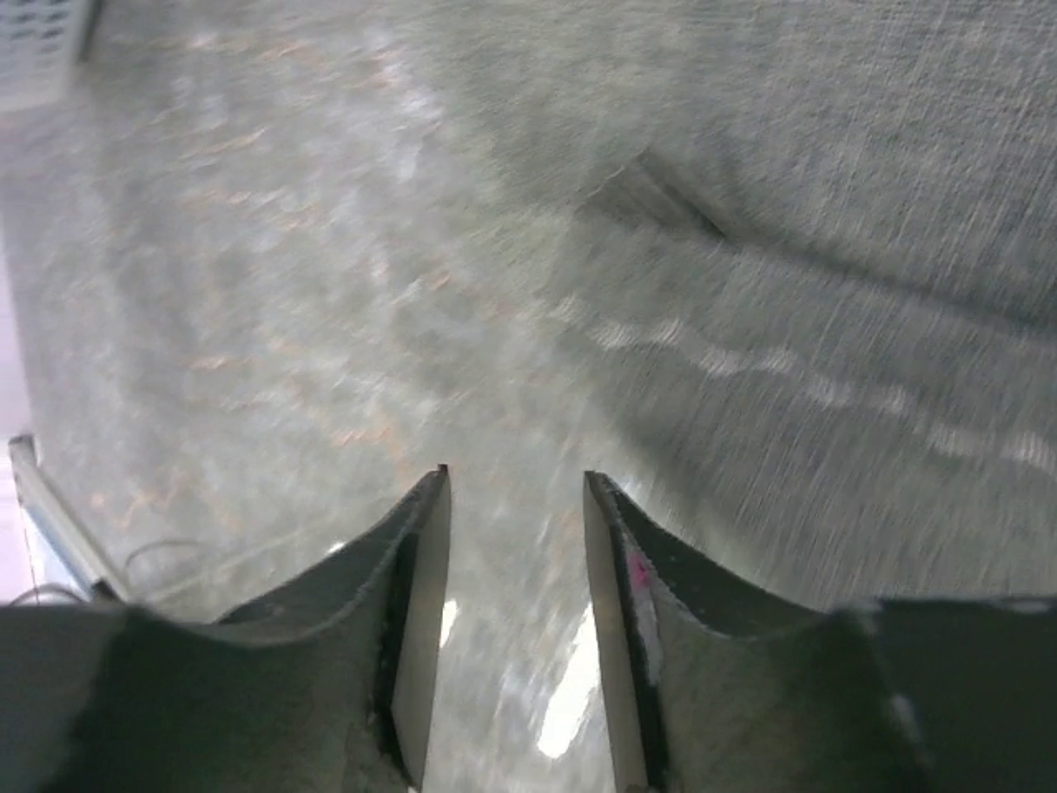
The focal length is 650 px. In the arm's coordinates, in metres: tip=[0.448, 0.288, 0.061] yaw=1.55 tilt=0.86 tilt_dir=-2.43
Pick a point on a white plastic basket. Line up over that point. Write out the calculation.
White plastic basket: at (42, 32)
Spot straight below the gripper: (618, 437)
Error right in the image ~ -0.295 m
Error up in the image ~ 0.146 m
Image right, in the arm's axes = (cos(yaw), sin(yaw)) = (cos(1.55), sin(1.55)) = (0.021, 1.000)
Image up, in the arm's axes = (-sin(yaw), cos(yaw)) = (-1.000, 0.021)
Move = error right * image right + error up * image up = -0.295 * (0.021, 1.000) + 0.146 * (-1.000, 0.021) = (-0.152, -0.292) m
Goal = tip + move = (0.448, 0.288) + (-0.152, -0.292) = (0.296, -0.004) m
Distance to move = sqrt((-0.152)**2 + (-0.292)**2) = 0.329 m
Lined up before the move (within 0.02 m)? 0.329 >= 0.02, so no
